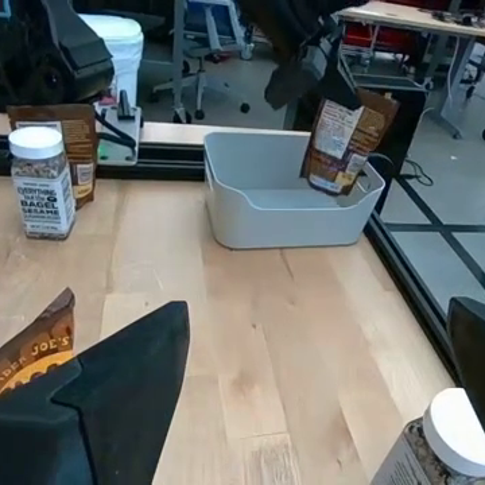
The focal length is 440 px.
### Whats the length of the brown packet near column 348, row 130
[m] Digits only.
0.122

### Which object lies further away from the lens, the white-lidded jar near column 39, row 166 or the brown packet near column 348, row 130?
brown packet

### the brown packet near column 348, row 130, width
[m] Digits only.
0.070

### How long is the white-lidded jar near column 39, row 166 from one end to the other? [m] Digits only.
0.111

